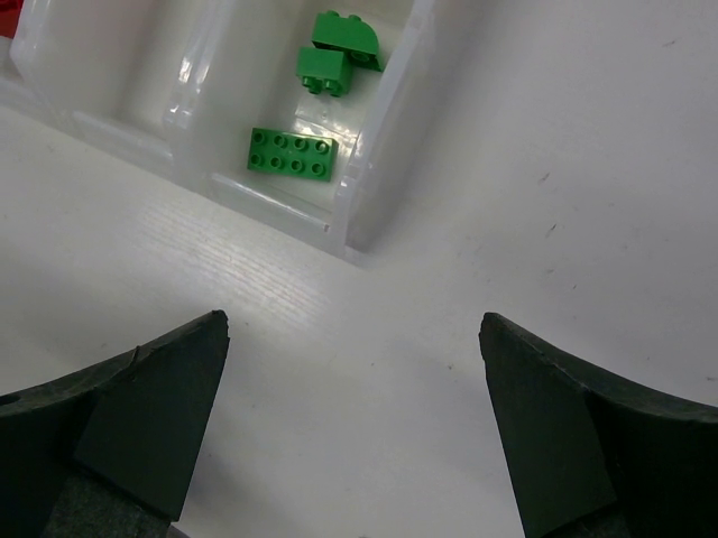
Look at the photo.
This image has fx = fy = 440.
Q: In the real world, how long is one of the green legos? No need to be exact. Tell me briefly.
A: close to 65 mm
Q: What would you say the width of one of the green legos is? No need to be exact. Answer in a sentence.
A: It's about 32 mm across.
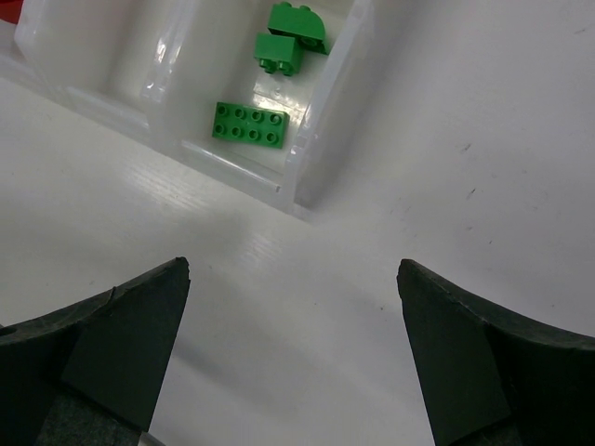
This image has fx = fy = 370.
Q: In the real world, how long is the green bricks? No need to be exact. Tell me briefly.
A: close to 65 mm
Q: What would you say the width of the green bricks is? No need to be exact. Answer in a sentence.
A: It's about 32 mm across.
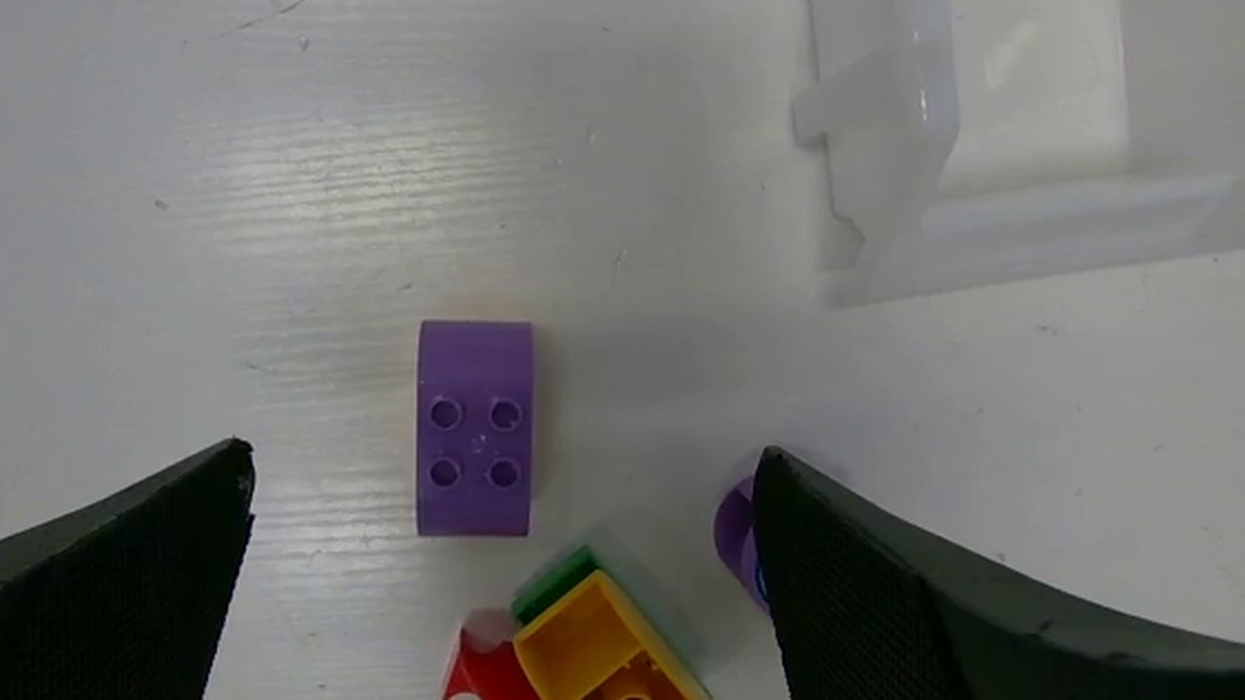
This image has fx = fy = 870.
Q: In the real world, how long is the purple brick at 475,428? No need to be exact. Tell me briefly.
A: close to 60 mm
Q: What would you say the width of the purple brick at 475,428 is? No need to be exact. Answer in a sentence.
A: It's about 31 mm across.
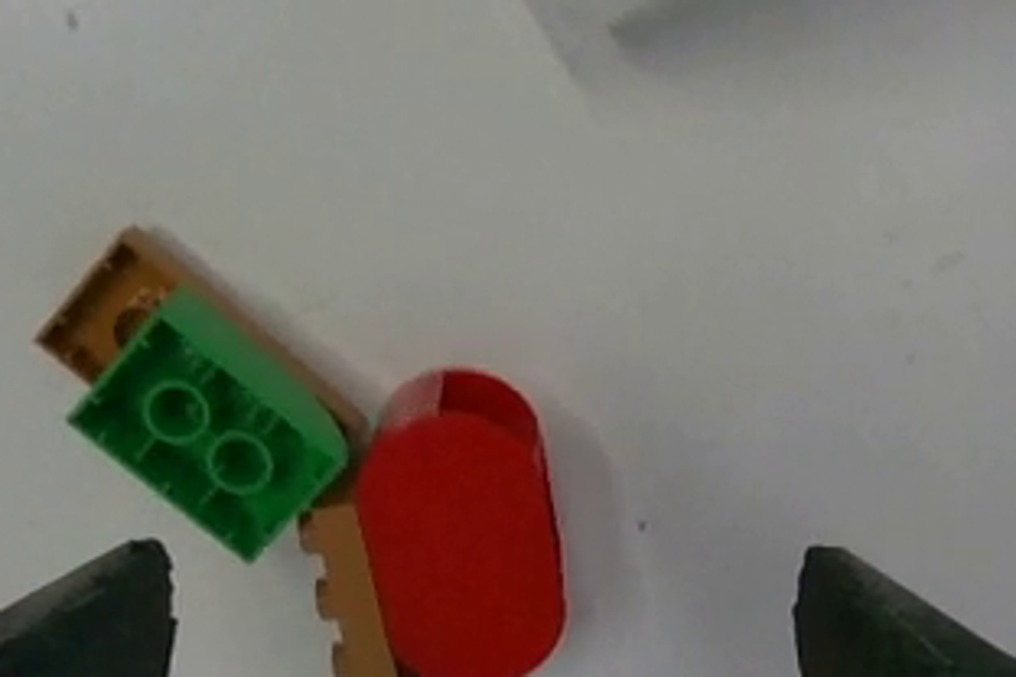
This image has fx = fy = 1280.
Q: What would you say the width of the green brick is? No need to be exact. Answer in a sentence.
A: It's about 49 mm across.
